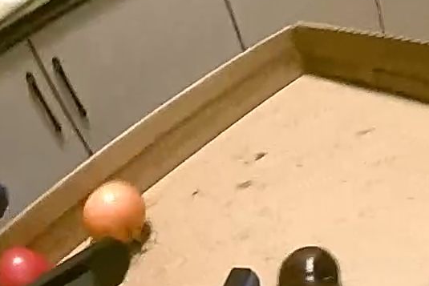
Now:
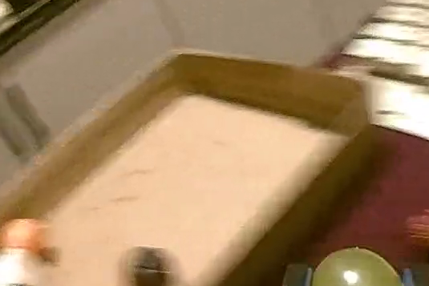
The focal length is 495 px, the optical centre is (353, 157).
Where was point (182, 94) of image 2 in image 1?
[292, 73]
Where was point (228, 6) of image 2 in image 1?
out of view
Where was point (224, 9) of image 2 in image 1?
[284, 0]
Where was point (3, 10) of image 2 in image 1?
out of view
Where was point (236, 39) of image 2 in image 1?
hidden
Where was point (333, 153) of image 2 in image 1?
out of view
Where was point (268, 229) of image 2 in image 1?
out of view
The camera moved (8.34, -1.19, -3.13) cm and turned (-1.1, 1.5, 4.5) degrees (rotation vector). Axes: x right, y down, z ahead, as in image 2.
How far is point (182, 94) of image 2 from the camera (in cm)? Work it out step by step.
In image 1: (292, 73)
Lens distortion: too large to triangulate
Estimated depth: about 38.3 cm
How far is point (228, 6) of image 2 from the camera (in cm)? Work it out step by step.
In image 1: out of view, so can't triangulate
Estimated depth: about 104.9 cm
